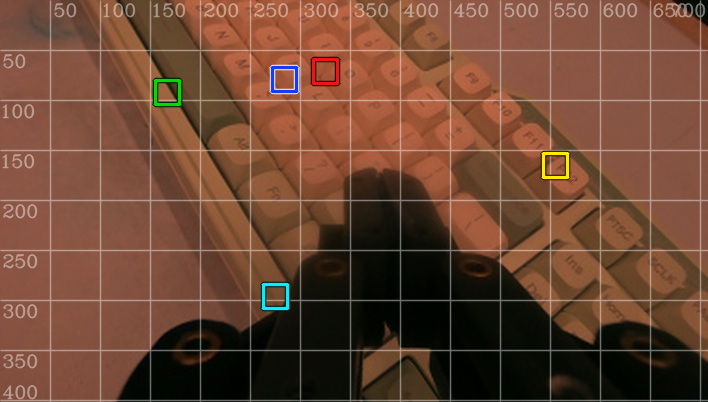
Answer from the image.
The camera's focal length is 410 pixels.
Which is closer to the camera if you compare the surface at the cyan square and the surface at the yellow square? surface at the cyan square
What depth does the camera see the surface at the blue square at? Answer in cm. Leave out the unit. 16.5
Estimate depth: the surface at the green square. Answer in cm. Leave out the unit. 15.9
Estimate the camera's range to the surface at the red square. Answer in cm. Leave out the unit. 17.4
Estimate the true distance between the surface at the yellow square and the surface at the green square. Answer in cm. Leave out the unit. 15.6
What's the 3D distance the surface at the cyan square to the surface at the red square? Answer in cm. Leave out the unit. 9.9
